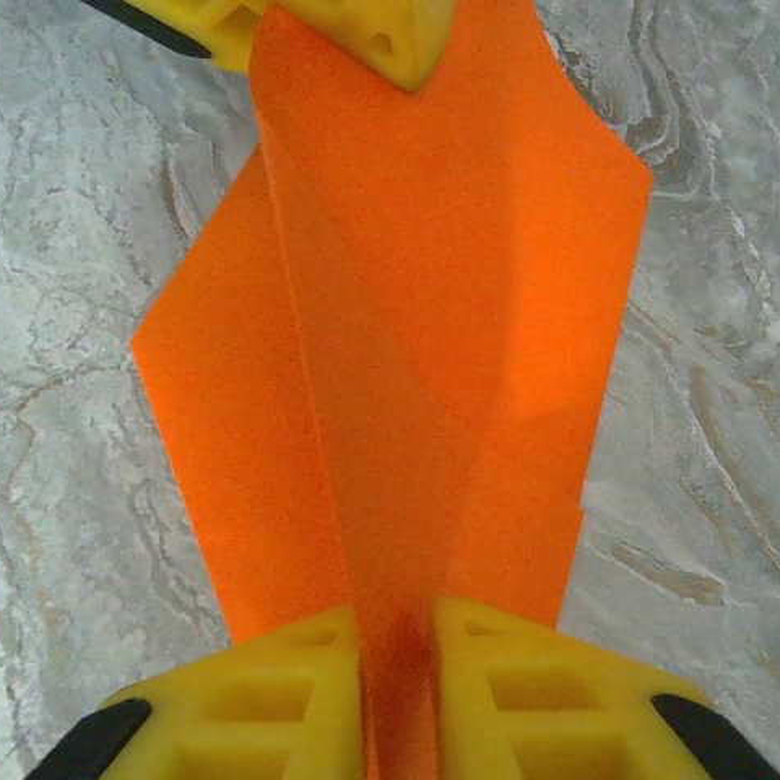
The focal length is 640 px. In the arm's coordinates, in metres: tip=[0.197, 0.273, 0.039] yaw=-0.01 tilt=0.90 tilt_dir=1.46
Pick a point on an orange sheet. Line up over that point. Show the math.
Orange sheet: pixel (372, 353)
Where the gripper would land: (402, 630)
Offset right in the picture ≈ -0.004 m
Offset up in the picture ≈ 0.048 m
Picture right, in the arm's axes = (cos(yaw), sin(yaw)) = (cos(-0.01), sin(-0.01)) = (1.000, -0.010)
Picture up, in the arm's axes = (-sin(yaw), cos(yaw)) = (0.010, 1.000)
Move = offset right · picture right + offset up · picture up = -0.004 · (1.000, -0.010) + 0.048 · (0.010, 1.000) = (-0.004, 0.048) m
Target = tip + move = (0.197, 0.273) + (-0.004, 0.048) = (0.193, 0.321) m
Length of the move = √((-0.004)² + 0.048²) = 0.048 m
Already lined up (within 0.02 m)? 0.048 ≥ 0.02, so no
